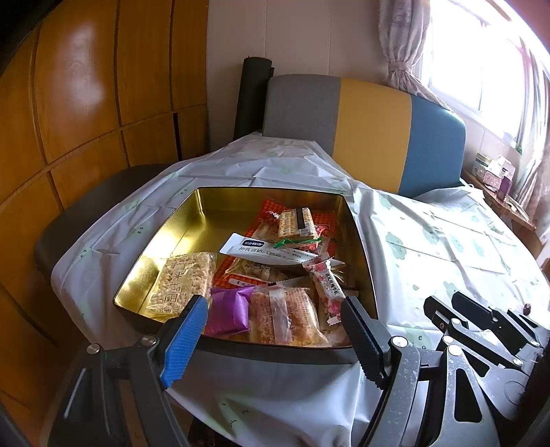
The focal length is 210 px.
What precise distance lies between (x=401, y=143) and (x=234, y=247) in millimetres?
984

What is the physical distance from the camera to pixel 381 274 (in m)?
0.277

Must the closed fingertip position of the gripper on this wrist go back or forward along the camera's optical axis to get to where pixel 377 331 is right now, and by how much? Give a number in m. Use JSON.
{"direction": "back", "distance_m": 0.053}

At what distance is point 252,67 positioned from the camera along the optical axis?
89.1 cm

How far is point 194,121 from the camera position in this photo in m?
1.129

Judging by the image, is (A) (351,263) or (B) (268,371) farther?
(A) (351,263)

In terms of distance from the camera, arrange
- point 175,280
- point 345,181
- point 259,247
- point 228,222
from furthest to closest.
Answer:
point 345,181
point 228,222
point 259,247
point 175,280

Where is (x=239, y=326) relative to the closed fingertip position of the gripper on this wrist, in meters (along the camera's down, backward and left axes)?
(0.050, -0.062, 0.033)

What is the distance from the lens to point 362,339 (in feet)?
0.265

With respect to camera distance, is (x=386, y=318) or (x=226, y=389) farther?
(x=386, y=318)

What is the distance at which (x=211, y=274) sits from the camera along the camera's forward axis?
0.258m

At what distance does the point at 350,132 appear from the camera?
0.872 meters

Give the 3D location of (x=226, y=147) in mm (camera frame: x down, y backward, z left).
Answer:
(-373, -778, 187)

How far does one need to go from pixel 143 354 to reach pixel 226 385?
14.3cm

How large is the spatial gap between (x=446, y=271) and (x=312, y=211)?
0.918 feet

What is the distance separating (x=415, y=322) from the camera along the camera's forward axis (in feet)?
0.699

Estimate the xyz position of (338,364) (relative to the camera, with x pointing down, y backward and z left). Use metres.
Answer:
(0.128, -0.182, -0.067)

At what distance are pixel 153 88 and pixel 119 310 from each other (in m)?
1.070

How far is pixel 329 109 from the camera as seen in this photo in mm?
855

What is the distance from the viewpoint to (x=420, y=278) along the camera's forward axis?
273mm

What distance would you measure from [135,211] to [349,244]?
0.445m

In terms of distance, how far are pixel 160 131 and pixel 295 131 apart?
2.306 ft

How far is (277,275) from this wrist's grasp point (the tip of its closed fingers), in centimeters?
12.6

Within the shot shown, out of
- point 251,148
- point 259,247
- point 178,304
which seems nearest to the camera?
point 178,304

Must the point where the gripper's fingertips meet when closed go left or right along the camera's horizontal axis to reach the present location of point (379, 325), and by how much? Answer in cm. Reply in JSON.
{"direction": "right", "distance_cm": 4.9}

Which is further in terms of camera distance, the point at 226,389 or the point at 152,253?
the point at 152,253

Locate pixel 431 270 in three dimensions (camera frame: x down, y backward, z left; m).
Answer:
(0.052, -0.288, -0.275)
